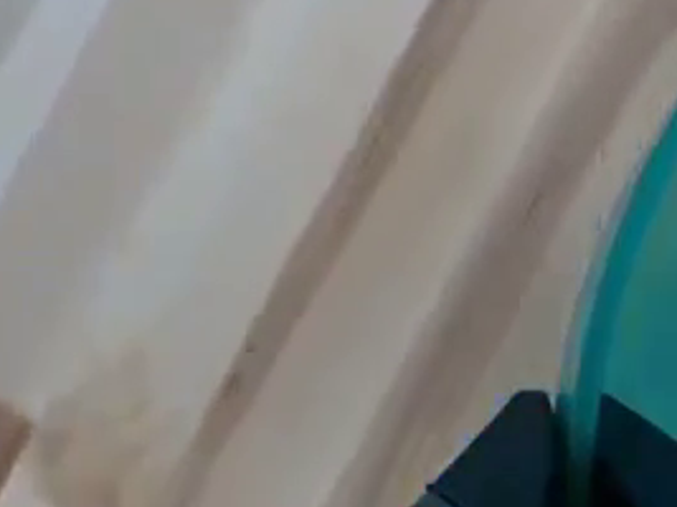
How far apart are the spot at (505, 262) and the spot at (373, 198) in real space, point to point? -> 42 millimetres
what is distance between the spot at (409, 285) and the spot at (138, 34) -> 111 millimetres
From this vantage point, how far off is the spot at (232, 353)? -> 249 millimetres
